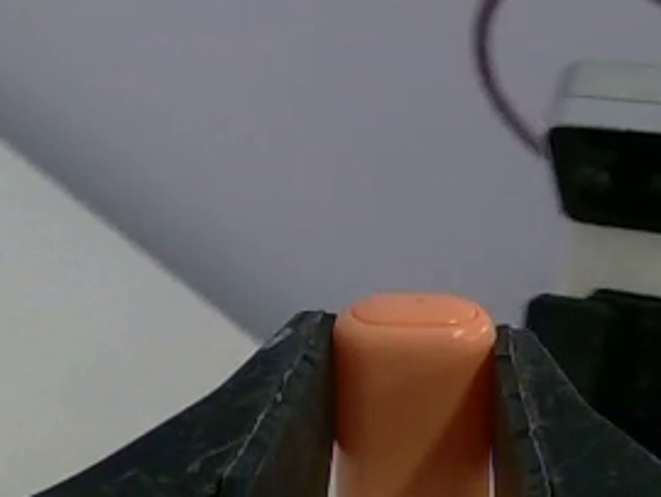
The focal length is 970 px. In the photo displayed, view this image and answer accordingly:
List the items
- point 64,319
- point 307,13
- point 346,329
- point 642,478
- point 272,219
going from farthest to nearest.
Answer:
point 272,219
point 307,13
point 64,319
point 346,329
point 642,478

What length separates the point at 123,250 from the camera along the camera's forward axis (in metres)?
0.800

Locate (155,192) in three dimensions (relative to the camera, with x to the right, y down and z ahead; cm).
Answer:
(-14.5, -4.8, 83.2)

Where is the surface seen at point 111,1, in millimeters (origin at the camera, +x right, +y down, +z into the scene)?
(-172, -197, 787)

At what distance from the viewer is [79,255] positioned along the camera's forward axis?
2.499 feet

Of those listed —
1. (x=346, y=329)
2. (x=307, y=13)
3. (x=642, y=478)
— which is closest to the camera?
(x=642, y=478)

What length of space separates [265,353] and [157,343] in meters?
0.616

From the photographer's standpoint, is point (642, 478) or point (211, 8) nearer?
point (642, 478)

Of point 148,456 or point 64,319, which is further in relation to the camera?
point 64,319

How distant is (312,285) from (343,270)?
32 millimetres

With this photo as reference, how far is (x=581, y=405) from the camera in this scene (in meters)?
0.104

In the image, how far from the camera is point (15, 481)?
1.845ft

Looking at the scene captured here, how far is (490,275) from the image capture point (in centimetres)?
77.4

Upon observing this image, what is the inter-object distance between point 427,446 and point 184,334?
64.4 centimetres

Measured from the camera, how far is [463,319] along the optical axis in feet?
0.431

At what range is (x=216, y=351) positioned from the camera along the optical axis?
2.526 ft

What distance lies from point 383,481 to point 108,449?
0.516 m

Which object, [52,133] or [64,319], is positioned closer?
[64,319]

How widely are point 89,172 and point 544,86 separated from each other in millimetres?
390

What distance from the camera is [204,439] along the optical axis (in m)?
0.098

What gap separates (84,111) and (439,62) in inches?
11.88

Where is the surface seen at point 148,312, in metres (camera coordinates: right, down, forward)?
(-0.137, 0.048, 0.756)

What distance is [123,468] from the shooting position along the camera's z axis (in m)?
0.092
